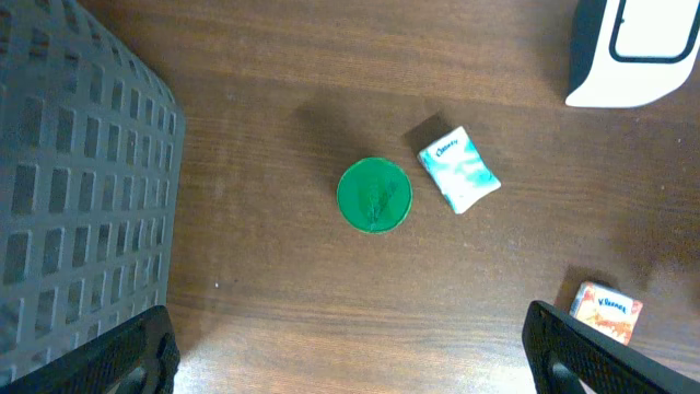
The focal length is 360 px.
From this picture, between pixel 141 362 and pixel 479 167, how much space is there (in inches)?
13.24

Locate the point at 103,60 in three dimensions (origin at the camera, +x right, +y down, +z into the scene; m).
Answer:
(-0.173, -0.096, 0.245)

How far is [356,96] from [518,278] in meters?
0.268

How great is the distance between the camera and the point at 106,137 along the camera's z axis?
0.258 metres

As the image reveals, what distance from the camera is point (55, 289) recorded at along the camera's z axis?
8.72 inches

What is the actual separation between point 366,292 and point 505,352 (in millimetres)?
165

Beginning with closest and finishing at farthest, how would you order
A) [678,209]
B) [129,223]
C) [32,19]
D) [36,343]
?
[32,19] < [36,343] < [129,223] < [678,209]

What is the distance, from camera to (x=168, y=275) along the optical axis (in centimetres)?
40.0

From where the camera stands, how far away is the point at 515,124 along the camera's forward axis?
1.281ft

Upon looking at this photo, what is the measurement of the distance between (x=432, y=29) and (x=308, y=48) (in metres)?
0.141

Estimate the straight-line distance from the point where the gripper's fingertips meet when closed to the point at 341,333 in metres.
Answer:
0.318

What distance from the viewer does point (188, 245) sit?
1.310ft

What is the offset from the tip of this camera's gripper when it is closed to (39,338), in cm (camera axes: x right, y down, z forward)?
(-18.8, 5.1, 11.8)

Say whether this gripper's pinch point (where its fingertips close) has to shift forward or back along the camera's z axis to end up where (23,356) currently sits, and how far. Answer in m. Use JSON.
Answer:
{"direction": "forward", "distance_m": 0.108}

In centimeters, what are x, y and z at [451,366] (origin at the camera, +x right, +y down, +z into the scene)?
(10.9, 18.4, 38.6)

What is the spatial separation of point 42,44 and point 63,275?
14.0cm

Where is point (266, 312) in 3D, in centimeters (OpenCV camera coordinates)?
(-9.5, 12.7, 39.5)

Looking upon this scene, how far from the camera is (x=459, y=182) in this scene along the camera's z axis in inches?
14.12

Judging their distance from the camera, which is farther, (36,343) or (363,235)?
(363,235)

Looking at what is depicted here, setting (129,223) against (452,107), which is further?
(452,107)

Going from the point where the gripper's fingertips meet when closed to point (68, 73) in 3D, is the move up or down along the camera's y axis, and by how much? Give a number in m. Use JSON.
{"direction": "up", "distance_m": 0.109}

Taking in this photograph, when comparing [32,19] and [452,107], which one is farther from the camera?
[452,107]

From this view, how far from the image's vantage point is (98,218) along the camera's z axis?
0.852 feet

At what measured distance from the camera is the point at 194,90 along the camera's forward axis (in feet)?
1.323

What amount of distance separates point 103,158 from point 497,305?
392 mm

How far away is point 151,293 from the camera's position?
36.1 centimetres

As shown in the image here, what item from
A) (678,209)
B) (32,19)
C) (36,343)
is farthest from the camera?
(678,209)
